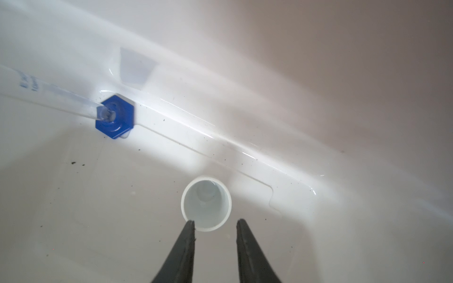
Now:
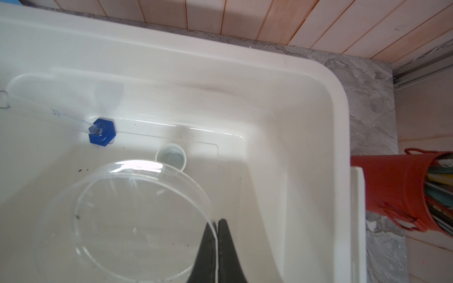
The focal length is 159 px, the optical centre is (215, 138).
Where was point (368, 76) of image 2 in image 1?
out of view
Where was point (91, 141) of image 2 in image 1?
[97, 127]
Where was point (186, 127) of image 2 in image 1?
[235, 149]
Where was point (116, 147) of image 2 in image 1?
[130, 146]
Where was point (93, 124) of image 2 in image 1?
[103, 104]
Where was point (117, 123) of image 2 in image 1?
[139, 110]
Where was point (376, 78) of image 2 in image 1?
out of view
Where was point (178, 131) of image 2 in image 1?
[222, 151]
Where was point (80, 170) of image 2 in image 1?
[73, 162]
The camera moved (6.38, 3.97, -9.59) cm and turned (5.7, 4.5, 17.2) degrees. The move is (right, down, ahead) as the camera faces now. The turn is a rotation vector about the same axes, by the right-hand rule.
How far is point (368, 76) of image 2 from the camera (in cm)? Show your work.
In image 1: out of view, so can't triangulate
Depth: about 33.1 cm
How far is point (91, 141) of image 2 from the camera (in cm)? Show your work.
In image 1: (97, 127)
Lens distortion: small
Without the rotation = (97, 127) rotated by (-5.7, -4.5, -17.2) degrees = (80, 182)
Parallax in y = 182 - 141 = 41 px
Pixels from centre = 182 - 138 = 44 px
Depth = (focal length * move down - pixels from centre * move ahead) / parallax = (159 * 3.97 - 44 * (-9.59)) / 41 = (631.23 - (-421.96)) / 41 = 1053.19 / 41 = 25.7 cm
